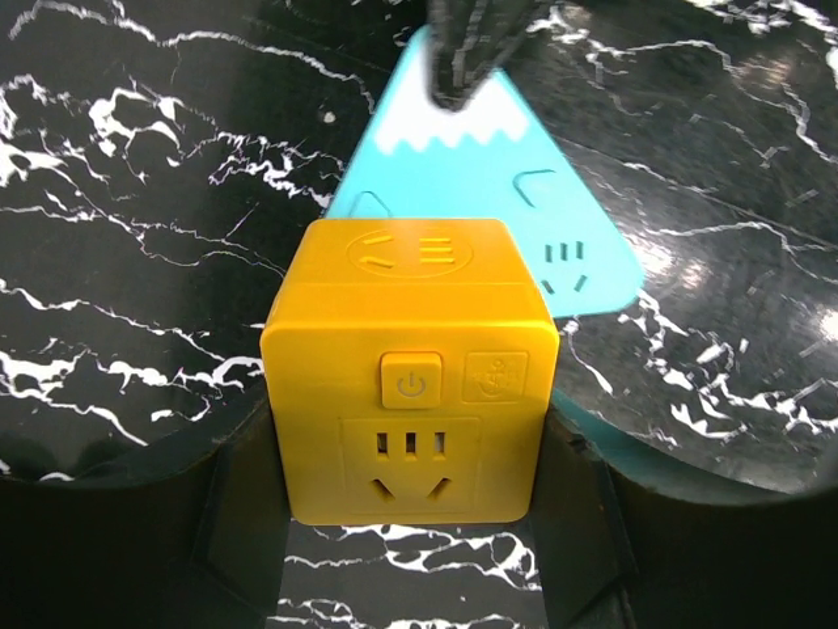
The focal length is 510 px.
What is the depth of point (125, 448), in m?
0.256
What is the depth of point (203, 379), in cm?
25.0
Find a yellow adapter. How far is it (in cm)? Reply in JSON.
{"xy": [411, 334], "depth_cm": 9.7}
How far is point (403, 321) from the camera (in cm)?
9.7
